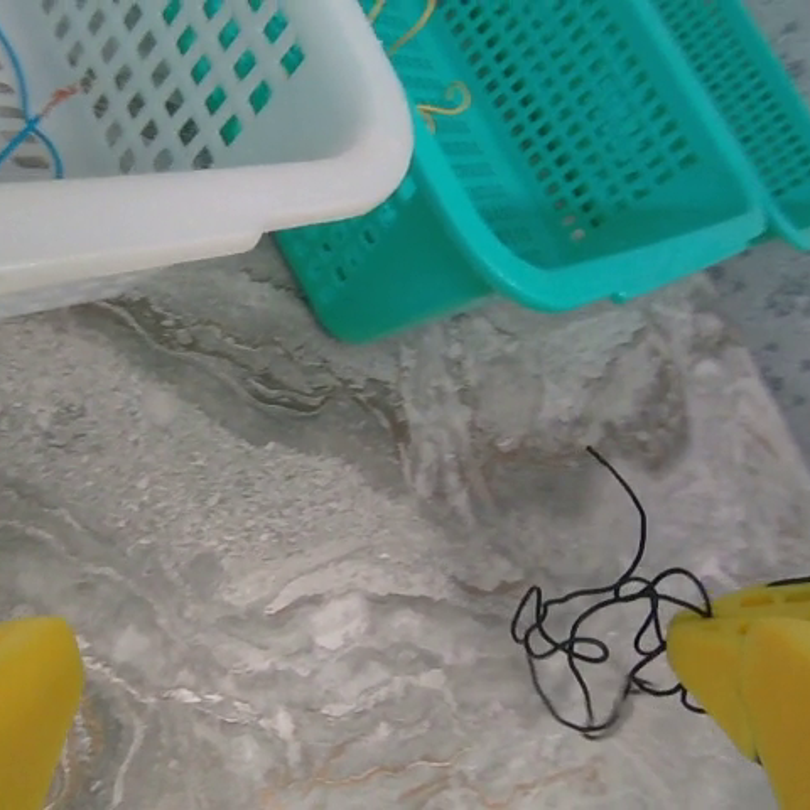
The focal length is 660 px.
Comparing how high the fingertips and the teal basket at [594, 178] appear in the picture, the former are lower.
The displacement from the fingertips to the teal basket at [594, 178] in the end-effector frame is 109mm to the right, 26mm up and 334mm forward.
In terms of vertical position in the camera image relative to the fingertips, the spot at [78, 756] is further down.
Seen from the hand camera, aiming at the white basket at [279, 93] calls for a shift up.
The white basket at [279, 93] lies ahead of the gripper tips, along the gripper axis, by 126mm.
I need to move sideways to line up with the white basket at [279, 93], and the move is 35mm to the left.
